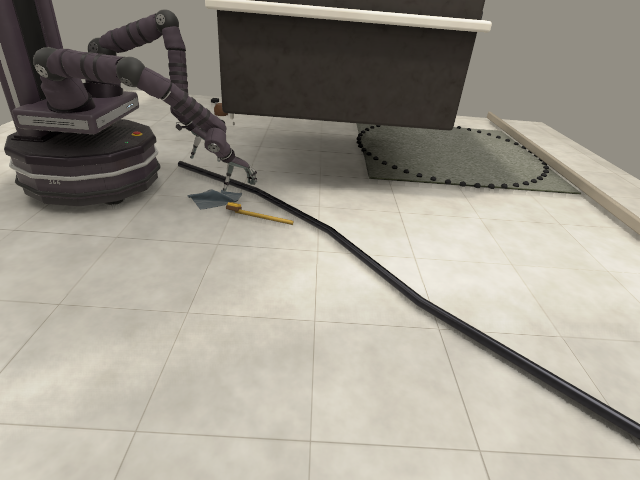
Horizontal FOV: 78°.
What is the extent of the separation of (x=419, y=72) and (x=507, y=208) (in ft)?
2.876

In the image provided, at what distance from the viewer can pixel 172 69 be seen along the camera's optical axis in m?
1.726

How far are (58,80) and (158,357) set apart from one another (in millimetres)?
1144

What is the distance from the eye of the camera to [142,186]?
1851 millimetres

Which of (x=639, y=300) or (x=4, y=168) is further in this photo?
(x=4, y=168)

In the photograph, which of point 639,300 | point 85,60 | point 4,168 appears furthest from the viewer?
point 4,168

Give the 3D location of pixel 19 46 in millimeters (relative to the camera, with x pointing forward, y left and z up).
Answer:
(1540, 1167, 751)

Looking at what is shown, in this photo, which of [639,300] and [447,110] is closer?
[639,300]

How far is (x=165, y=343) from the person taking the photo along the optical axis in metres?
1.137

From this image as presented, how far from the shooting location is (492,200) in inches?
84.81

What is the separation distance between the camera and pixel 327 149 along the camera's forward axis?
2665mm

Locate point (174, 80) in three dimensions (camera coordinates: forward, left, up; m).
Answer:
(1.732, 0.635, 0.697)

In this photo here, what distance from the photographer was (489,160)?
2666 millimetres

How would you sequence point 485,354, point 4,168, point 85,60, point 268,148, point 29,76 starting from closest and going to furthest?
1. point 485,354
2. point 85,60
3. point 29,76
4. point 4,168
5. point 268,148

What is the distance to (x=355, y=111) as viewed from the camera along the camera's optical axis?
1.777 metres

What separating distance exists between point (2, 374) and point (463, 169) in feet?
7.828

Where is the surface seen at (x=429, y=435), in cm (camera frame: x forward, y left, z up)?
(95.5, -26.4, -47.1)

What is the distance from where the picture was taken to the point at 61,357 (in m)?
1.069

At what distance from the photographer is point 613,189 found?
7.960 ft

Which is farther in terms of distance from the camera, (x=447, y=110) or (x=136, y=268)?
(x=447, y=110)

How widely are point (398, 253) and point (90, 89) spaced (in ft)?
5.043

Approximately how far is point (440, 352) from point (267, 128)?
89.08 inches

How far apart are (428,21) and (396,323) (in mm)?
1164
